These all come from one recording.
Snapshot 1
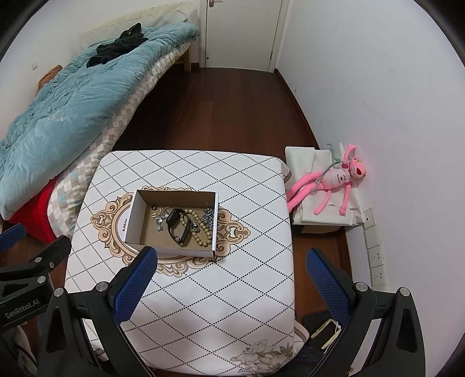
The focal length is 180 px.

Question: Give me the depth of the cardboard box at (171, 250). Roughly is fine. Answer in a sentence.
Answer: The z-distance from the camera to the cardboard box at (171, 250) is 0.30 meters.

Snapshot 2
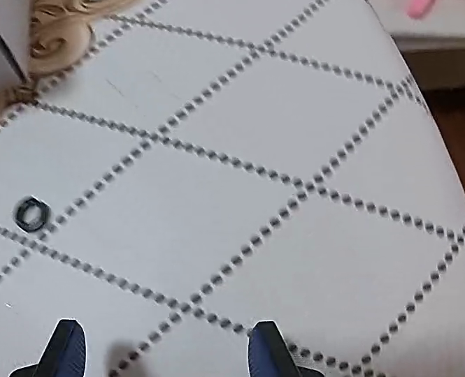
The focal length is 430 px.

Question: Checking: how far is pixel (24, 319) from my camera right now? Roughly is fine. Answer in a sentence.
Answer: In this image, the depth of pixel (24, 319) is roughly 0.14 meters.

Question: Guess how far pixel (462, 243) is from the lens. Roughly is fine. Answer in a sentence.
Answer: In this image, the depth of pixel (462, 243) is roughly 0.15 meters.

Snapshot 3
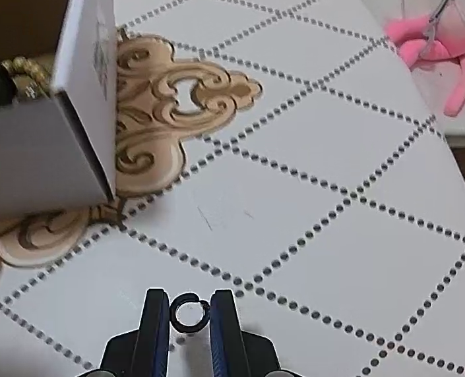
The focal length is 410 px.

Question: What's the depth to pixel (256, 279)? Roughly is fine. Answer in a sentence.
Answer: From the lens, pixel (256, 279) is about 0.16 meters away.

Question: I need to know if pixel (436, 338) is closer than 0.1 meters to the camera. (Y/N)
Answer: N.

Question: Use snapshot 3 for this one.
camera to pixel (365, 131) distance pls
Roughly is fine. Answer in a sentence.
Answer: Looking through the camera, pixel (365, 131) is about 0.20 meters away.

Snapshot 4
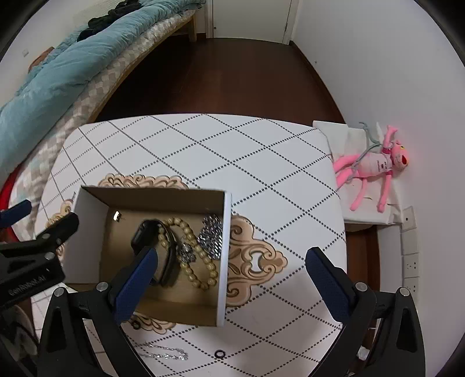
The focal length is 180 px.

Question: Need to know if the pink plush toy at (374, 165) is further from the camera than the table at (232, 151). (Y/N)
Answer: Y.

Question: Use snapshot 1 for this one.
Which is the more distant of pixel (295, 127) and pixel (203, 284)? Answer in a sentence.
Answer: Given pixel (295, 127) and pixel (203, 284), the farther one from the lens is pixel (295, 127).

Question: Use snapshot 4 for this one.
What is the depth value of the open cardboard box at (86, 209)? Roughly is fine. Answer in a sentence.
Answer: The scene depth at the open cardboard box at (86, 209) is 0.17 meters.

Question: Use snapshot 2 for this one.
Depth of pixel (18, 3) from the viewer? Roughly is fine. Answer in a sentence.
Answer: The z-distance from the camera to pixel (18, 3) is 0.17 meters.

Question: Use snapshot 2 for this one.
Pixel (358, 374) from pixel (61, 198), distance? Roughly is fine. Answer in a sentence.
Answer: The vector from pixel (358, 374) to pixel (61, 198) has a length of 0.13 meters.

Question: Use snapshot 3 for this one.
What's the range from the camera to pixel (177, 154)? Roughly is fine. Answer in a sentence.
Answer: Pixel (177, 154) has a depth from the camera of 0.19 meters.

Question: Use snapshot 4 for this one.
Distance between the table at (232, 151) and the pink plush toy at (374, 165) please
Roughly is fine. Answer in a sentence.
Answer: A straight line from the table at (232, 151) to the pink plush toy at (374, 165) would be 0.56 meters long.

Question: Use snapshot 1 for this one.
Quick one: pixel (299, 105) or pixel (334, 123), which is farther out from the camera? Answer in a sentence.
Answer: Of pixel (334, 123) and pixel (299, 105), the more distant from the viewpoint is pixel (299, 105).

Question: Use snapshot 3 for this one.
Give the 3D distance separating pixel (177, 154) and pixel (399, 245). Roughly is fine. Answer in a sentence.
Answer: The vector from pixel (177, 154) to pixel (399, 245) has a length of 0.11 meters.

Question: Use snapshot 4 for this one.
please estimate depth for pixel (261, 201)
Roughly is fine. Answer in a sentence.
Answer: From the lens, pixel (261, 201) is about 0.23 meters away.

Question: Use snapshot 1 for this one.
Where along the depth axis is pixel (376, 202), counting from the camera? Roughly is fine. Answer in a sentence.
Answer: The distance from the camera to pixel (376, 202) is 0.57 meters.

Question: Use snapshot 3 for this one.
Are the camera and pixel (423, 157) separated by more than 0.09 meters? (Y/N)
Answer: Y.

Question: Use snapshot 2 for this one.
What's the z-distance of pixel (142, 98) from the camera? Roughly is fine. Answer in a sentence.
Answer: Along the camera's viewing axis, pixel (142, 98) is 0.17 meters out.

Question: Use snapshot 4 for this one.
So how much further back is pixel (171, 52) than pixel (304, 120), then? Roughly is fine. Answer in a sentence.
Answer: Relative to pixel (304, 120), pixel (171, 52) is further back by 0.30 meters.

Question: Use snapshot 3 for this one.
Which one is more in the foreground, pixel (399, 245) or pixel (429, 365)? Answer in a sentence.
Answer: Of pixel (399, 245) and pixel (429, 365), nearest the camera position is pixel (429, 365).

